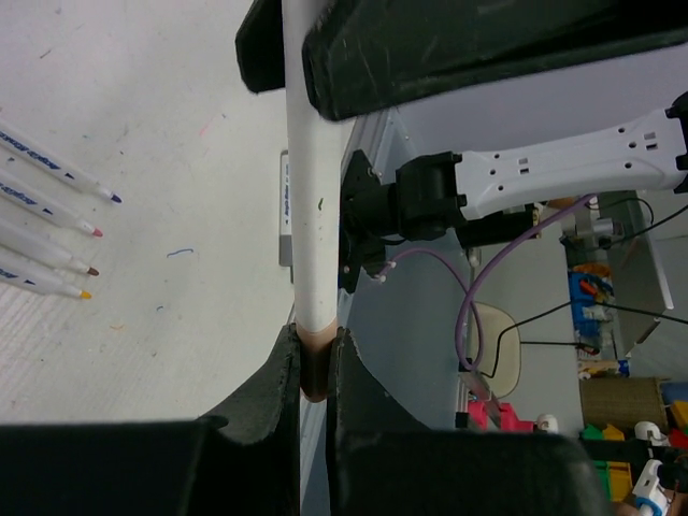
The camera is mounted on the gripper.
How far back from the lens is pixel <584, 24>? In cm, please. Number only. 7.4
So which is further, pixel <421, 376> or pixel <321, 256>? pixel <421, 376>
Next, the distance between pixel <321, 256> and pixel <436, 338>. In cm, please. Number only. 70.3
